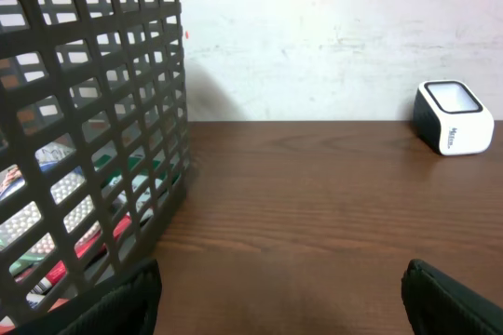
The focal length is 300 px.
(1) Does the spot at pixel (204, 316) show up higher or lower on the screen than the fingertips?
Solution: lower
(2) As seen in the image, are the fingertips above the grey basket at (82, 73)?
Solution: no
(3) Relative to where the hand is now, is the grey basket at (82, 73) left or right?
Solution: left
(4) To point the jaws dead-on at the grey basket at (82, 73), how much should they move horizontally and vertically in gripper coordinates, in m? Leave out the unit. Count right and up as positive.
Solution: (-0.117, 0.044)
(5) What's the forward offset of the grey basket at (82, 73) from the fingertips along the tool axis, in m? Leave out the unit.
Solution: 0.116
